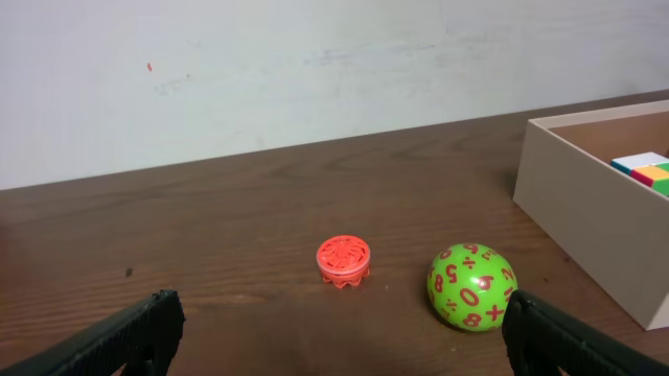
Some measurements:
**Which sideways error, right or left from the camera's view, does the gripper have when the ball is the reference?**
Left

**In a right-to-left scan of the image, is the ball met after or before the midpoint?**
Before

